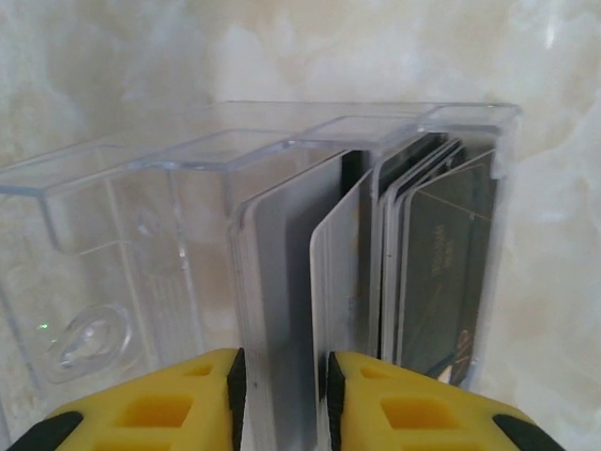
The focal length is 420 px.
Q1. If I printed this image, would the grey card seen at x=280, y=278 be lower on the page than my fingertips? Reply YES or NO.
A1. NO

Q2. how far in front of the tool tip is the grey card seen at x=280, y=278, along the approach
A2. approximately 0.005m

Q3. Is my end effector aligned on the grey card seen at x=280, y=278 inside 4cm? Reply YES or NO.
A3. YES

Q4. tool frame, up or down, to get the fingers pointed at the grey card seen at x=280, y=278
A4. up

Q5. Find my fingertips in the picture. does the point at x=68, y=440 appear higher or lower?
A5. lower

